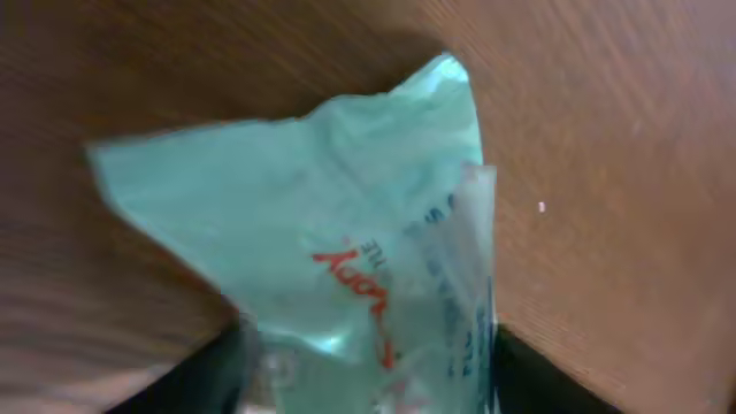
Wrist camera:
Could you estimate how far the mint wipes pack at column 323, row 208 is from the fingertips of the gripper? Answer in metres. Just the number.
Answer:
0.036
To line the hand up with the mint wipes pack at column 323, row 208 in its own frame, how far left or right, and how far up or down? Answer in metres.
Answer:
left 0.010 and up 0.034
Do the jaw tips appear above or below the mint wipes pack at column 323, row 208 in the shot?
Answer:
below
